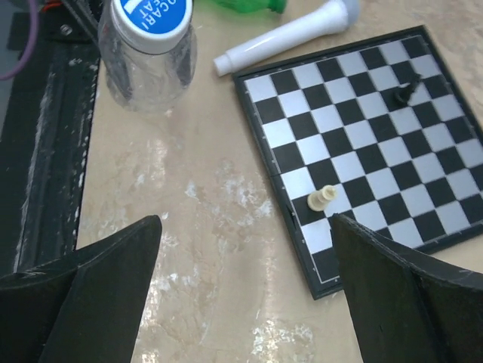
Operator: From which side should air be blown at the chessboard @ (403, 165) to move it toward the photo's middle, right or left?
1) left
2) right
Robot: 2) right
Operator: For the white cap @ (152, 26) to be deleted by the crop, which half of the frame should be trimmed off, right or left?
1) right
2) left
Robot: 2) left
